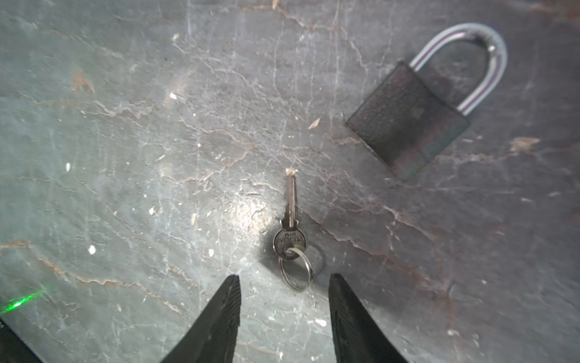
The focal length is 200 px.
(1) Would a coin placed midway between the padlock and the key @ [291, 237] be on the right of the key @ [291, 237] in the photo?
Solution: Yes
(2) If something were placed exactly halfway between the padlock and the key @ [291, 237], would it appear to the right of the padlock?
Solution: No
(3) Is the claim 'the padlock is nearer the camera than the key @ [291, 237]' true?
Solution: Yes
